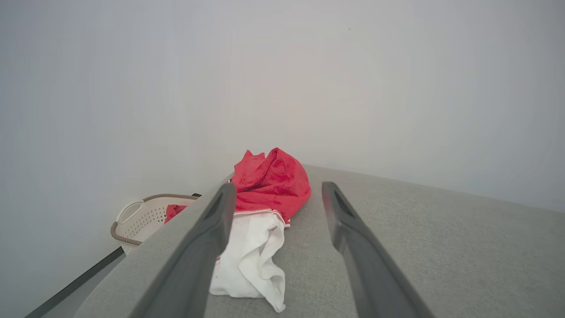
Is the spot at pixel (127, 206) further back in the scene than the spot at pixel (481, 111)?
Yes

How far is the spot at pixel (428, 128) from where the picture was taken? Measure in centimeters.
60.8

Estimate the distance between the camera and the spot at pixel (479, 212). Measure in centimeters.
32.5

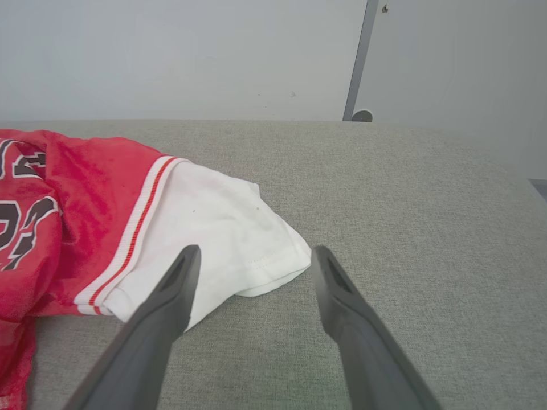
Is the spot at pixel (378, 118) further back in the scene than the spot at pixel (481, 181)?
Yes

How far is the spot at pixel (517, 62) from where the picture was taken? Measure in centimeters.
57.1

Estimate the distance between the camera and the spot at pixel (530, 37). Measure in centimeters.
53.9

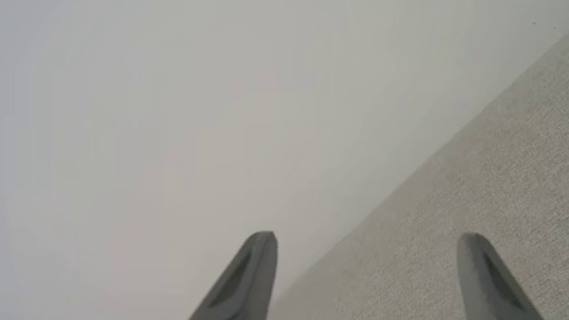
Is the spot at pixel (29, 28) further back in the scene than the spot at pixel (494, 151)?
Yes

How far is the spot at pixel (453, 150) from where the picture was taken? Measure in centimeters.
39.7

Estimate the distance between the camera and the spot at pixel (521, 135). Measure in centimeters.
30.4

